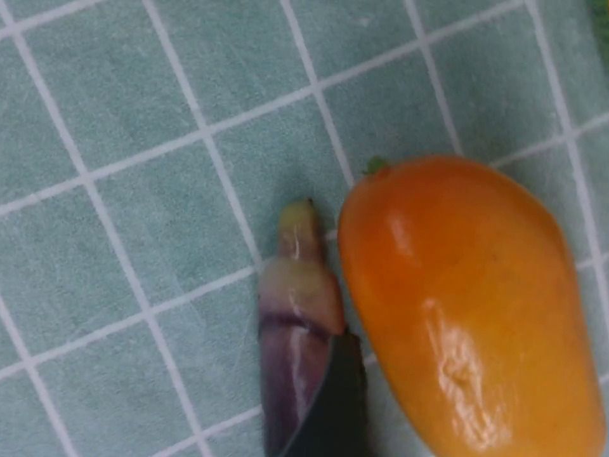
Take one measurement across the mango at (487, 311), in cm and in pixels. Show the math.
Real size ≈ 6.1 cm
Opposite edges: (368, 336), (579, 293)
Size in pixels = √((579 − 368)² + (336 − 293)²) = 215 px
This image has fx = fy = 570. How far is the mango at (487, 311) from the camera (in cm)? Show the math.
Distance from the camera = focal length × real size ÷ size in pixels = 570 × 6.1 ÷ 215 = 16.2 cm
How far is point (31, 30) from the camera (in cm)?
17.2
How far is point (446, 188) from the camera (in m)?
0.153
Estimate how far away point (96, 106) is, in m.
0.178
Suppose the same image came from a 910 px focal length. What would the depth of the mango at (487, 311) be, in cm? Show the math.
Distance from the camera = focal length × real size ÷ size in pixels = 910 × 6.1 ÷ 215 = 25.8 cm
